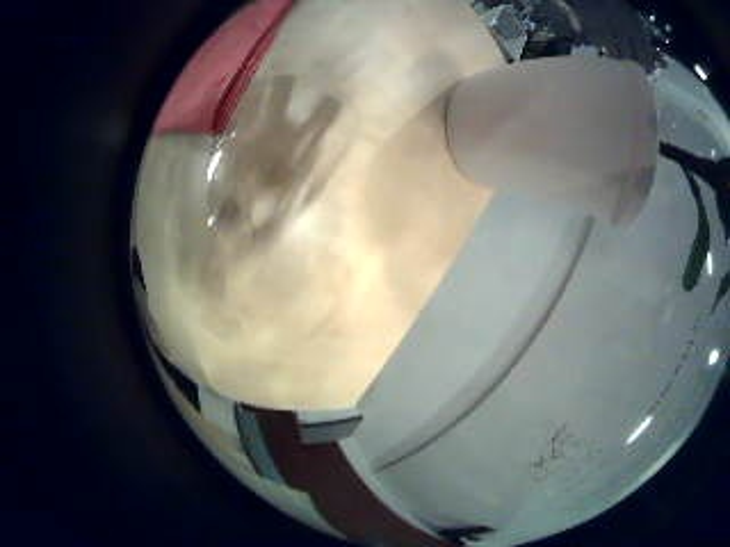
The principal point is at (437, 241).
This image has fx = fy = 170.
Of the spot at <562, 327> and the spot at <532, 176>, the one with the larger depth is the spot at <562, 327>.
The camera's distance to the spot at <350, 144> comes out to 13 cm.
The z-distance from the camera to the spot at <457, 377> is 58 cm.
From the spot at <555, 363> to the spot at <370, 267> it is 66 cm.
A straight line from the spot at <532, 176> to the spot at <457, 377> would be 76 cm long.
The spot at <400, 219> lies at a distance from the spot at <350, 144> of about 10 cm.
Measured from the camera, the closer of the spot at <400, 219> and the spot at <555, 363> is the spot at <400, 219>.
